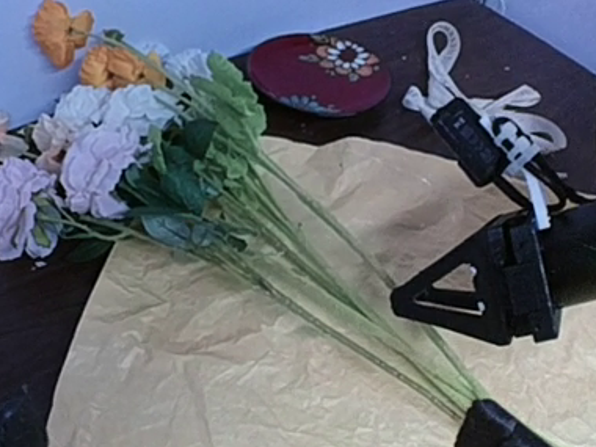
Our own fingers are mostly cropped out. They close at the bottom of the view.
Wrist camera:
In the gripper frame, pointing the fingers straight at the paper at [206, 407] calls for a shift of 0.027 m left and 0.175 m down.
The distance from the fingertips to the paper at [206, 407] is 0.233 m.
